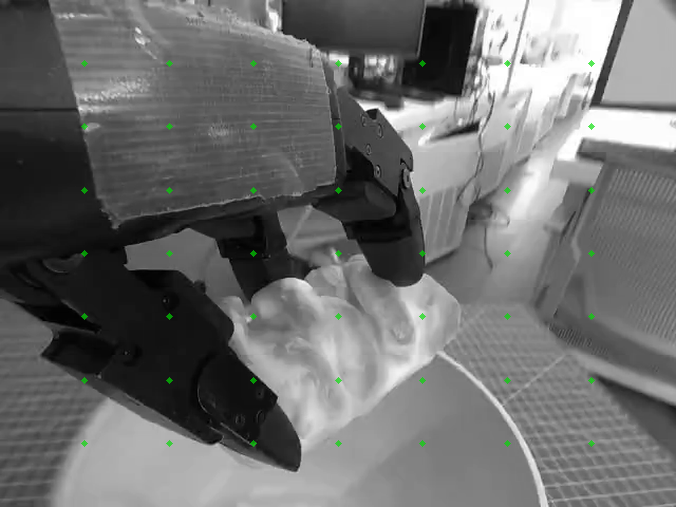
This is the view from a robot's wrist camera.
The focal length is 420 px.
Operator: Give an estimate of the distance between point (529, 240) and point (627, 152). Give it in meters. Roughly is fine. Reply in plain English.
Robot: 1.2 meters or so.
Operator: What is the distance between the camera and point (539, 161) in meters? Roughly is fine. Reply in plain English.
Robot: I'd say 3.1 meters.
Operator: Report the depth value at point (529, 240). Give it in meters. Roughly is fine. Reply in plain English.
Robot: It's about 2.0 meters away.
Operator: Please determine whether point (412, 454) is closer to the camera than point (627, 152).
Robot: Yes
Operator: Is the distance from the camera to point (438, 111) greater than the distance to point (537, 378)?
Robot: Yes
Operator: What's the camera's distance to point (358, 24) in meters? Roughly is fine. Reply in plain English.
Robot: Somewhere near 1.4 meters.
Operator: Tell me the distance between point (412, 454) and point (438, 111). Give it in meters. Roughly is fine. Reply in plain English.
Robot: The distance is about 1.4 meters.
